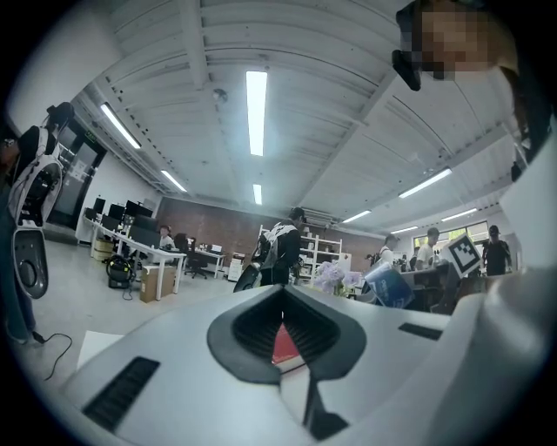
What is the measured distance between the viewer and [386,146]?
1.61 m

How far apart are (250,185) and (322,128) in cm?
253.8

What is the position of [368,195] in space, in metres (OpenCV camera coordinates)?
(2.352, -0.713, 3.109)

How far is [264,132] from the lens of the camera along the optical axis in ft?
4.86

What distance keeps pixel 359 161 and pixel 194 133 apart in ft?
10.16

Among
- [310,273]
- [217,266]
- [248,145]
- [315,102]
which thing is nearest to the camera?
[315,102]

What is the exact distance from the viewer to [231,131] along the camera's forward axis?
1.91 metres

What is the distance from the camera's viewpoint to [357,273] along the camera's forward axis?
319 mm

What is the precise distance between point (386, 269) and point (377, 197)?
12.763 ft

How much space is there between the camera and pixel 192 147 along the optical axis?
89.54 inches

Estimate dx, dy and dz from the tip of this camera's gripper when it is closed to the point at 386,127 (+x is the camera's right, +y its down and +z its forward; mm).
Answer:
(1491, -1390, 1201)

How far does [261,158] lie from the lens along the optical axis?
98.18 inches

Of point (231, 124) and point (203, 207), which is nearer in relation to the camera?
point (231, 124)

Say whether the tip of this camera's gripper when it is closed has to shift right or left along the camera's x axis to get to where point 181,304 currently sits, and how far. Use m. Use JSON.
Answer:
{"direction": "left", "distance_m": 1.556}

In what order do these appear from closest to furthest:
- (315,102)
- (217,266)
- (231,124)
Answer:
1. (315,102)
2. (231,124)
3. (217,266)

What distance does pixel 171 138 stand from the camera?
1.96m

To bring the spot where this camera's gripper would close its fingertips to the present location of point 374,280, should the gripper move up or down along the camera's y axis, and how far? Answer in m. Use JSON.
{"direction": "down", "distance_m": 0.038}

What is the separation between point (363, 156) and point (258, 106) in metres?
1.89

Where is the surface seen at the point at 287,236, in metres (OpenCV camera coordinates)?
(0.077, 0.155, 1.415)

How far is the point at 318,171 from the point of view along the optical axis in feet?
8.64

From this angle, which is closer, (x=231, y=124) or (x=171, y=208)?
(x=231, y=124)

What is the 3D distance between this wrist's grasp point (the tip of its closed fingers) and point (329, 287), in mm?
329

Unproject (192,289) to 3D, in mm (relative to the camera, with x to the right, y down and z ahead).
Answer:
(-1842, 1418, 2288)

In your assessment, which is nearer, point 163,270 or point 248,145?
point 163,270

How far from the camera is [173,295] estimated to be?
1721mm

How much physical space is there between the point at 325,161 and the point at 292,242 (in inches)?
70.94

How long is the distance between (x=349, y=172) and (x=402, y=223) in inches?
151.83
